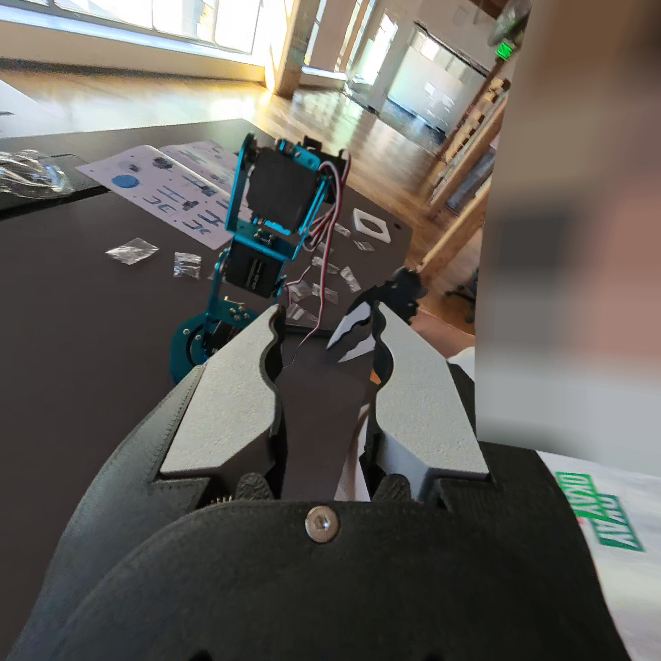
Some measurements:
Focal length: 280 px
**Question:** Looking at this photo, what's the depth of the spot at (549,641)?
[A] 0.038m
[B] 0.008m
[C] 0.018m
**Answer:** A

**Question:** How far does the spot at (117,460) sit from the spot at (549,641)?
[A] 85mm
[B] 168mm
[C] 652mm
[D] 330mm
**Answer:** A

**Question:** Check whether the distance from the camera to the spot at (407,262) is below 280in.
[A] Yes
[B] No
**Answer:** A

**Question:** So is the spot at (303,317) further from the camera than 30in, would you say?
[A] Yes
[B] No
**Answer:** B

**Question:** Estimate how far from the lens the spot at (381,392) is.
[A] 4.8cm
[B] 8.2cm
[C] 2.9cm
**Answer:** B

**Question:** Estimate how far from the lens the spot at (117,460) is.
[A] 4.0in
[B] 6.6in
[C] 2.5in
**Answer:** C

